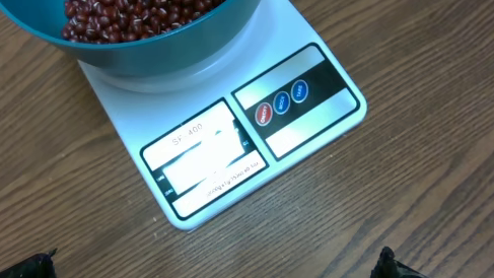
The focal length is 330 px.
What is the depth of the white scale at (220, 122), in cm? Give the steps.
True size ≈ 15.2 cm
Edges: (127, 151), (320, 36)
Size in the image = √((320 - 127)² + (151 - 36)²) = 225 px
Depth = focal length × true size / size in the image = 330 × 15.2 / 225 = 22.3 cm
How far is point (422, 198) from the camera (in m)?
0.21
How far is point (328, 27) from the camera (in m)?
0.25
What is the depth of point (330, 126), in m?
0.21
